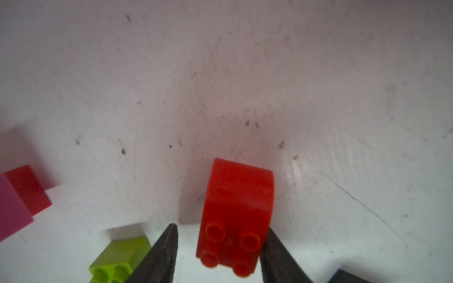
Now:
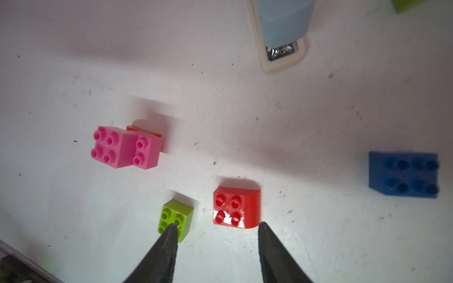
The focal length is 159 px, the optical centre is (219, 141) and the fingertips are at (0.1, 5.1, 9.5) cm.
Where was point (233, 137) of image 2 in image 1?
[119, 86]
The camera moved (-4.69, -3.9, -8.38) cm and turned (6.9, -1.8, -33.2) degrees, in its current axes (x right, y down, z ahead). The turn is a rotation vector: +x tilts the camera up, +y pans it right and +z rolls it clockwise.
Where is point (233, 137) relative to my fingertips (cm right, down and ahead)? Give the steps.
Same point in image 1: (119, 86)
Lens distortion: small
Without the rotation = (119, 86) rotated by (-6.9, 1.8, 33.2) degrees = (168, 66)
Parallax in y = 66 - 137 = -71 px
Pixels from centre = 66 - 141 = -75 px
Depth = (focal length * move down - pixels from centre * move ahead) / parallax = (159 * (-3.9) - (-75) * (-8.38)) / (-71) = (-620.1 - 628.5) / (-71) = -1248.6 / (-71) = 17.6 cm
Right of the camera = (x - centre x) * depth / focal length = (233 - 219) * 17.6 / 159 = 1.5 cm
Down from the camera = (y - centre y) * depth / focal length = (137 - 141) * 17.6 / 159 = -0.4 cm
From the fingertips = (right, down, depth) - fingertips = (1.5, -0.4, 17.6) - (0.1, 5.1, 9.5) = (1.4, -5.5, 8.1) cm
Is that point where the fingertips would close? no
